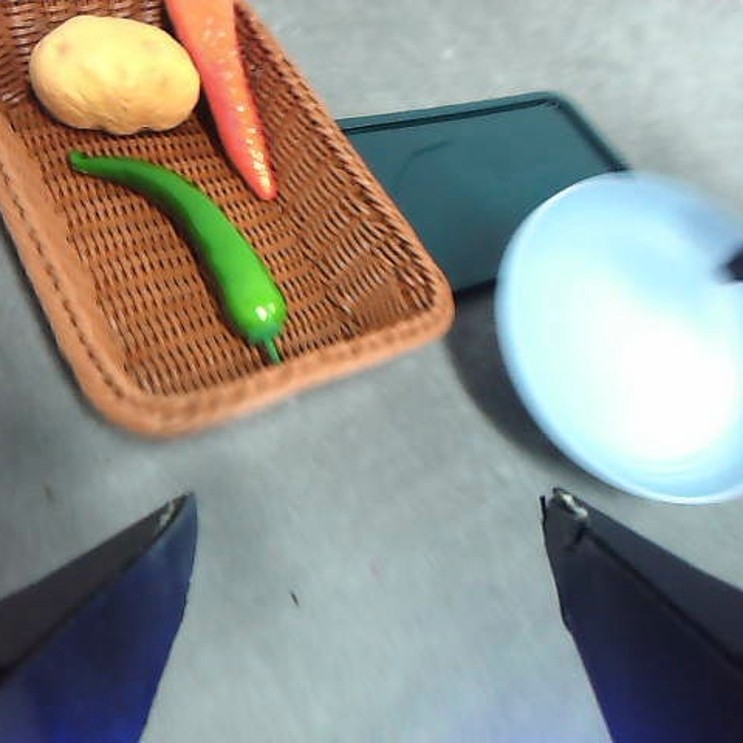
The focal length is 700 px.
how far forward must the claw go to be level with the pepper at (202, 236)
In meters, please. Number only.
=> 0.265
Along the direction of approach, how far does the wicker basket at (99, 356) lie ahead of the tips? In meters, please. Number only.
=> 0.162
To aim straight at the pepper at (202, 236), how far up or down in the tool frame should the gripper travel? In meters, please. Number only. Positive means down.
=> -0.008
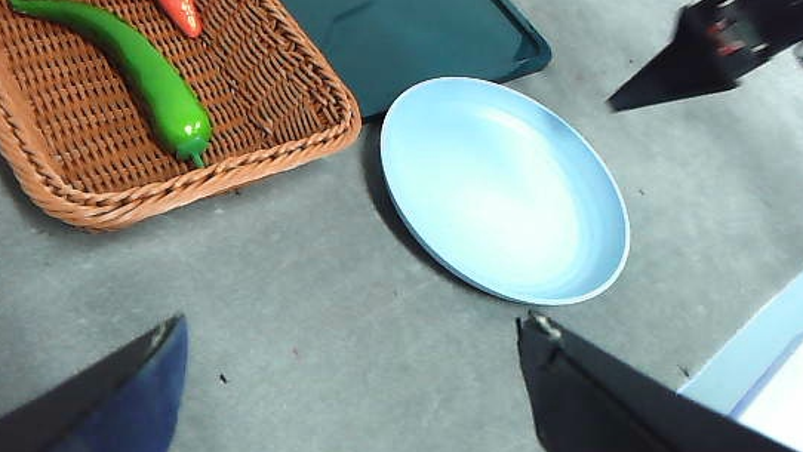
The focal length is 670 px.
how far forward must the claw go to be level with the wicker basket at (249, 162)
In meters, please. Number only.
=> 0.226
Along the direction of approach, how far does the pepper at (126, 67) lie ahead of the tips? In meters, please. Number only.
=> 0.291
To aim straight at the pepper at (126, 67), how far up or down in the tool frame should the gripper travel? In meters, please. Number only. Count down as positive.
=> -0.005
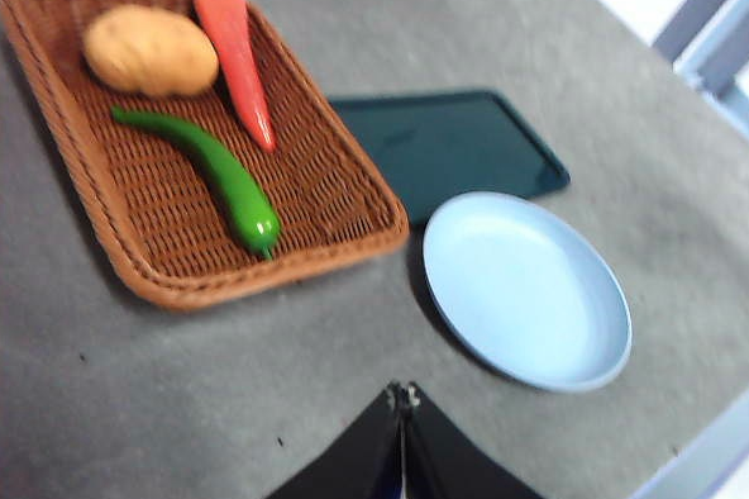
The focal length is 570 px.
how far forward must the claw go to be level with the basket at (141, 253)
In meters, please. Number only.
=> 0.180
Along the direction of approach, how far does the potato at (149, 50) lie ahead of the tips? In meters, please. Number only.
=> 0.330
To aim straight at the potato at (149, 50), how far up or down in the tool frame should the gripper travel? In meters, please. Number only. Count down as positive.
=> -0.085
